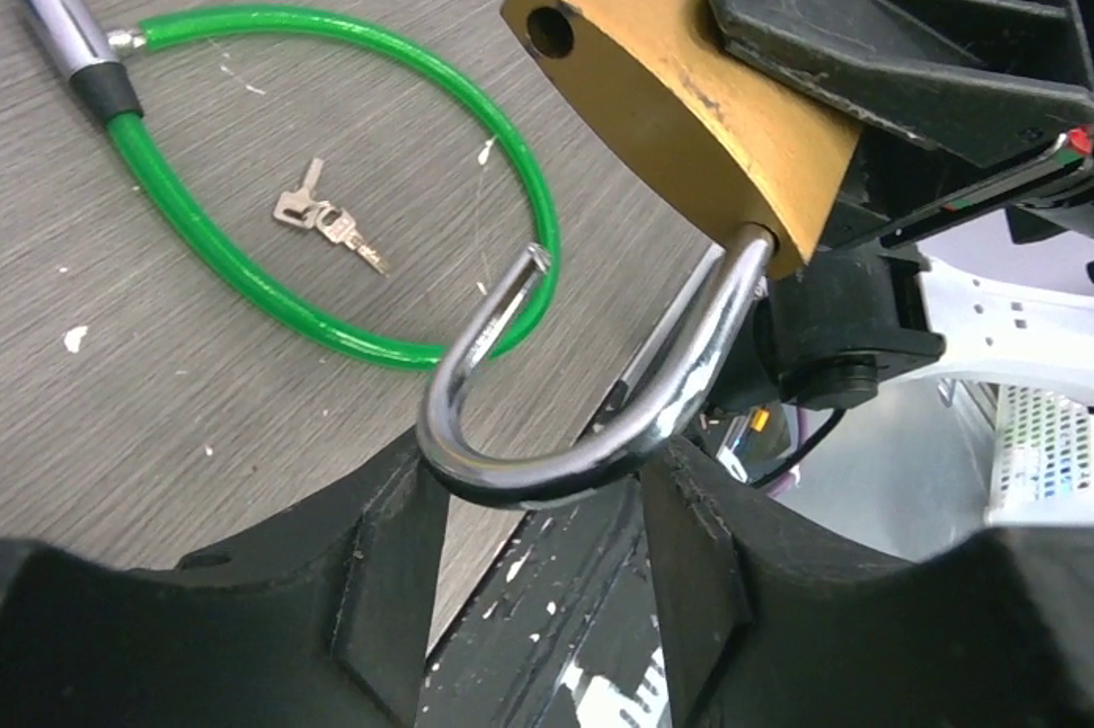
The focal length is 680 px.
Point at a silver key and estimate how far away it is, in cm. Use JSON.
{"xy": [336, 225], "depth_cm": 32.3}
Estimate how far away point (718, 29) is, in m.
0.114
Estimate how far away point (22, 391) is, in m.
0.235
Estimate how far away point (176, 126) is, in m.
0.292
